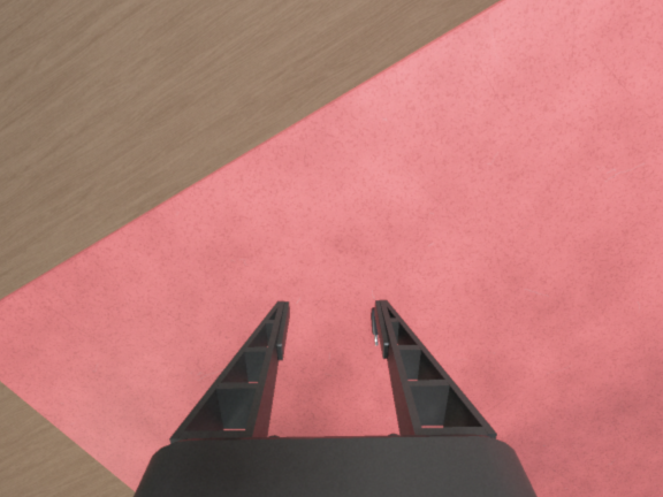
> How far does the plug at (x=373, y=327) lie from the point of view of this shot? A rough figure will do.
Maybe 13 inches.
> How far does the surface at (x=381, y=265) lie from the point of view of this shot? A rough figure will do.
Maybe 12 inches.
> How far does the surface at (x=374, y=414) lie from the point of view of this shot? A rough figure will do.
Maybe 15 inches.
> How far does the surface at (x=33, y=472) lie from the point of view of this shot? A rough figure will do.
Maybe 58 inches.
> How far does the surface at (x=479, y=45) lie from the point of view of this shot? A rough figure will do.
Maybe 9 inches.
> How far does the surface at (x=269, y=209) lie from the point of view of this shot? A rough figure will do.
Maybe 11 inches.
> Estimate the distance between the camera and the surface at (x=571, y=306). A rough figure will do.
Its depth is about 13 inches.
